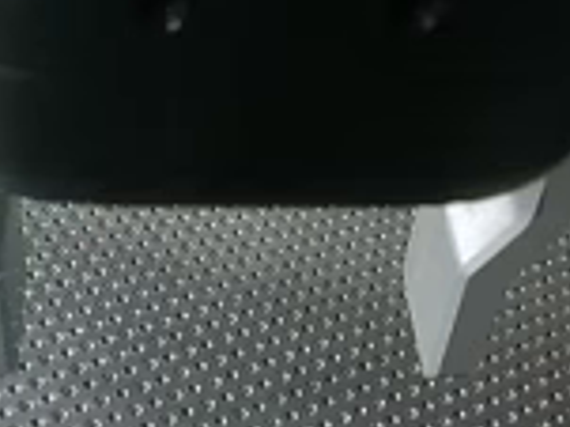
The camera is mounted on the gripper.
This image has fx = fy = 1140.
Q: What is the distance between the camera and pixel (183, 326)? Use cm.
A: About 72.5 cm.
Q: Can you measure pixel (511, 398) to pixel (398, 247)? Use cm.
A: Best guess: 14.7 cm.
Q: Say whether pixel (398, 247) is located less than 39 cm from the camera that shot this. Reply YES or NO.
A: NO.
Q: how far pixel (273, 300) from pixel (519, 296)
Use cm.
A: Best guess: 18.4 cm.
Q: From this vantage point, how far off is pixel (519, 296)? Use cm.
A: 83.4 cm, roughly.
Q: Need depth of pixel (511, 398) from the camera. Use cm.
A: About 74.7 cm from the camera.
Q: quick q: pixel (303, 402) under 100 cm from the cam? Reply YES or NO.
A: YES.
